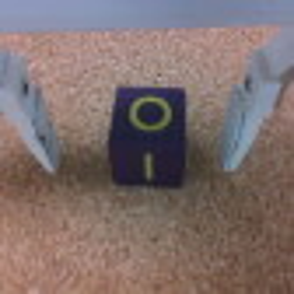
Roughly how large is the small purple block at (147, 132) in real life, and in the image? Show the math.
Actual span ≈ 4.5 cm
Endpoints: (147, 89), (147, 183)
Apparent span = 183 − 89 = 94 px
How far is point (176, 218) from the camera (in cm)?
17.5
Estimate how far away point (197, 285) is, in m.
0.155
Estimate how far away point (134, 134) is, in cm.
16.2
